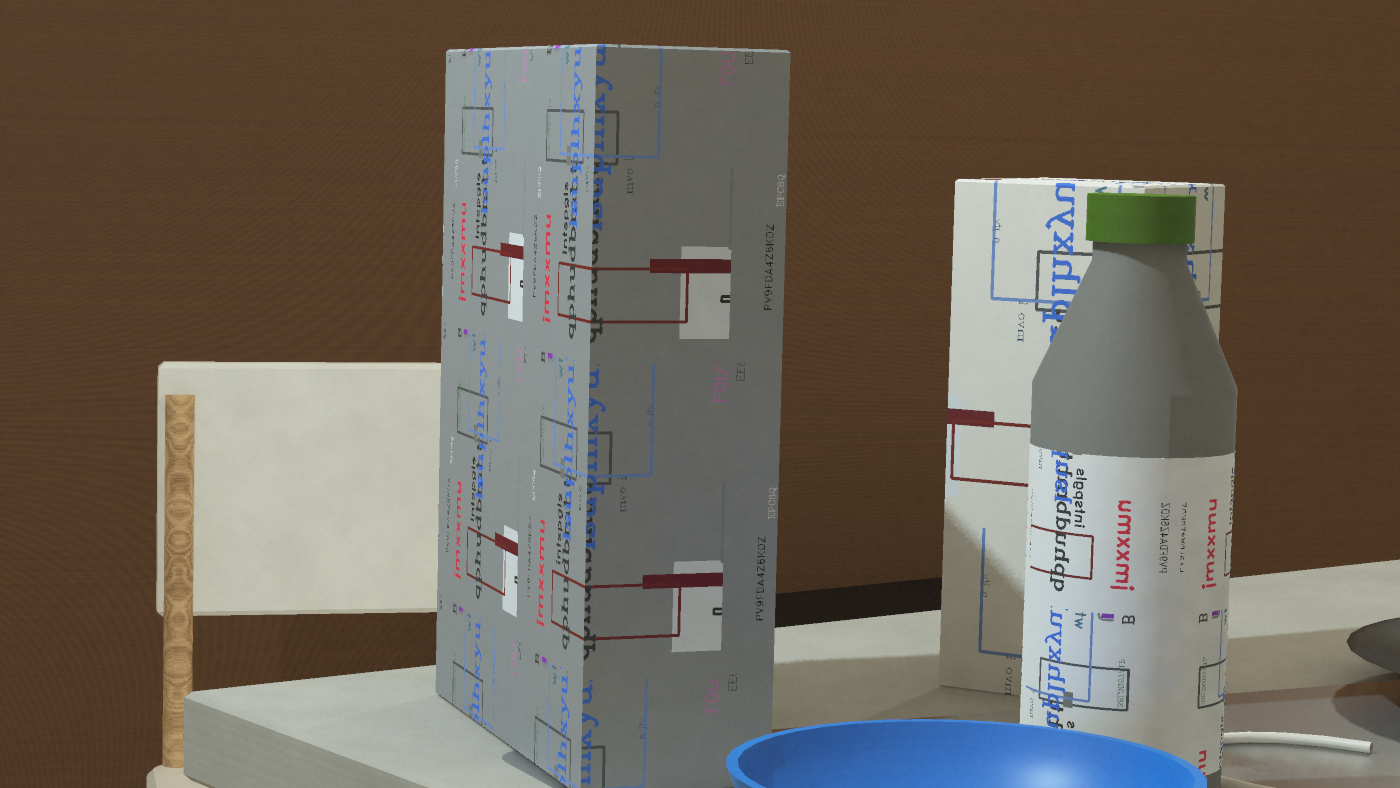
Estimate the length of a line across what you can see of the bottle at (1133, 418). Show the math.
Real size ≈ 14.9 cm
Edge pixels: (1120, 738), (1143, 193)
Size in pixels = √((1143 - 1120)² + (738 - 193)²) = 545 px
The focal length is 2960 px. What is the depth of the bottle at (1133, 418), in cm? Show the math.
Distance = focal length · real size / size in pixels = 2960 · 14.9 / 545 = 80.9 cm
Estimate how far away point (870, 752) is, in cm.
80.2
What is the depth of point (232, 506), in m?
2.848
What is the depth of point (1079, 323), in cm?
81.3
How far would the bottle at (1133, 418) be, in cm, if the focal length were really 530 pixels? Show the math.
Distance = focal length · real size / size in pixels = 530 · 14.9 / 545 = 14.5 cm
